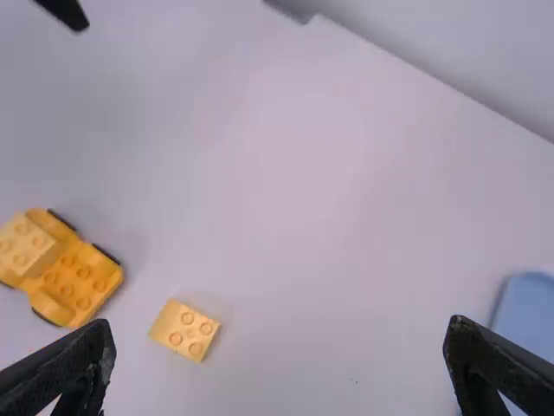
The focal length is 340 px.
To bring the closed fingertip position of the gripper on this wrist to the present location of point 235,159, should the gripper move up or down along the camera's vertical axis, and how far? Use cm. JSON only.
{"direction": "up", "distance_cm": 8.5}

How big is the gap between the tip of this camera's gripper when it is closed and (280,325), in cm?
19.3

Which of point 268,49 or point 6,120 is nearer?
point 6,120

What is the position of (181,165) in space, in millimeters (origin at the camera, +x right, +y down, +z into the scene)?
(-91, -43, 321)

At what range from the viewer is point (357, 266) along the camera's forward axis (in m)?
0.306

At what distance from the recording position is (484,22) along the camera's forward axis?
13.99 inches

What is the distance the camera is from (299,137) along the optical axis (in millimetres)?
351

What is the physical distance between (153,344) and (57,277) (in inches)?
3.43

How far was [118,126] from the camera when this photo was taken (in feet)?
1.075

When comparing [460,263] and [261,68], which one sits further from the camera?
[261,68]

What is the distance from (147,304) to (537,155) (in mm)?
439

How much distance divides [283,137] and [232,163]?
0.061 m

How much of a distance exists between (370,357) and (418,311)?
60mm

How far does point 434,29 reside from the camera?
15.22 inches

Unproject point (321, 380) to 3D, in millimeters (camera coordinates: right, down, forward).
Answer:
(34, 133, 267)

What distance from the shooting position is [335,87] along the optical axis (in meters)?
0.382

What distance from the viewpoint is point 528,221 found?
13.69 inches

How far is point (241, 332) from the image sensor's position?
273 millimetres

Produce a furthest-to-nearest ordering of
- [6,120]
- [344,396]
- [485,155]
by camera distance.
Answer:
[485,155], [6,120], [344,396]

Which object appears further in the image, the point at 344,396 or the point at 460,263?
the point at 460,263

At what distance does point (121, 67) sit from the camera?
0.355 meters

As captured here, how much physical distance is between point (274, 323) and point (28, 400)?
0.225 m

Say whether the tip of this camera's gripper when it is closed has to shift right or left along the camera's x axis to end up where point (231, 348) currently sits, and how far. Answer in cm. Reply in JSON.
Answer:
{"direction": "left", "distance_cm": 3.7}

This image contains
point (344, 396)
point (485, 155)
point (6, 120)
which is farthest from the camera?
point (485, 155)

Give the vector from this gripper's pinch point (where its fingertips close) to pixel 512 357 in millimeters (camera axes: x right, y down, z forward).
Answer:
(47, -5, -27)

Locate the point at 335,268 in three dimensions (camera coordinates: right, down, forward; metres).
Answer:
(0.051, 0.050, 0.303)

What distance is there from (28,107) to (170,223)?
0.184m
